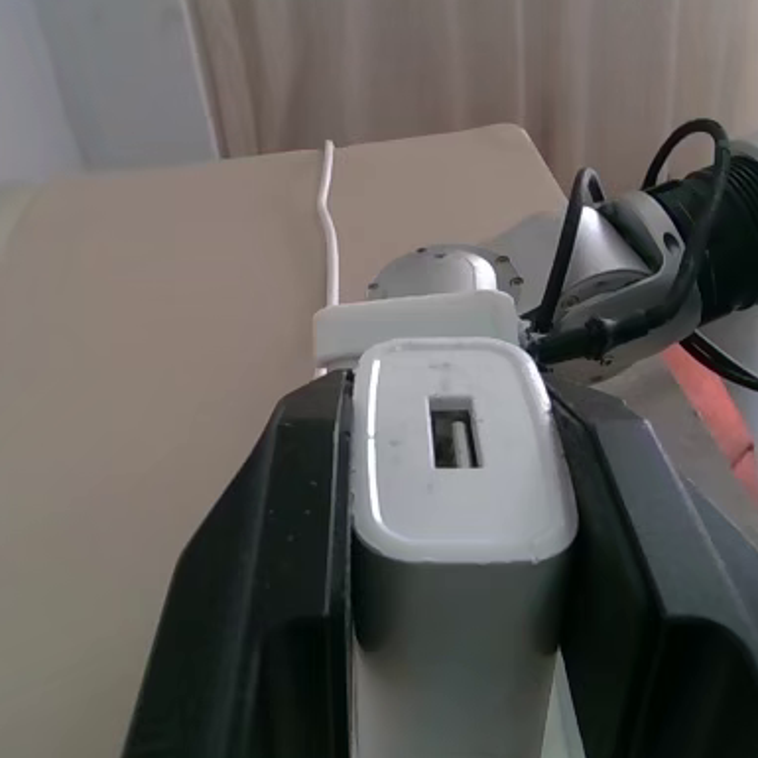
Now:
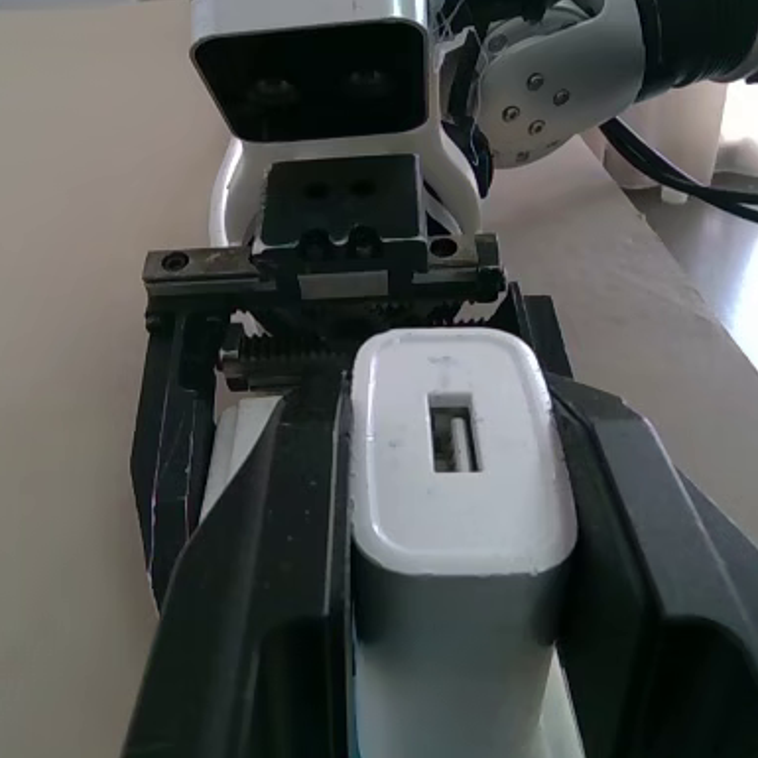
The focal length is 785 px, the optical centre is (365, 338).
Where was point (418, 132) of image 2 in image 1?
hidden
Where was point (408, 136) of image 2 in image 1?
hidden
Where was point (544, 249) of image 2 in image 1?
hidden
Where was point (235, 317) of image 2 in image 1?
hidden
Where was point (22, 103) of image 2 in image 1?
[136, 283]
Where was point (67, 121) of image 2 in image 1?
[177, 304]
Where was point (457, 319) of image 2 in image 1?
hidden
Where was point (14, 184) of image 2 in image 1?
[138, 376]
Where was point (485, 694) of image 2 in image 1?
on the gripper
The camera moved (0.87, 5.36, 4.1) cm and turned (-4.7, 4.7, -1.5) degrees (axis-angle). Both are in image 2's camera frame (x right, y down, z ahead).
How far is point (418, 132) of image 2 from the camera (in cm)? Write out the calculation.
In image 1: hidden, so can't triangulate
Estimated depth ≈ 16.6 cm
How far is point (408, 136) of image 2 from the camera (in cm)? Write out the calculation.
In image 1: hidden, so can't triangulate
Estimated depth ≈ 16.5 cm
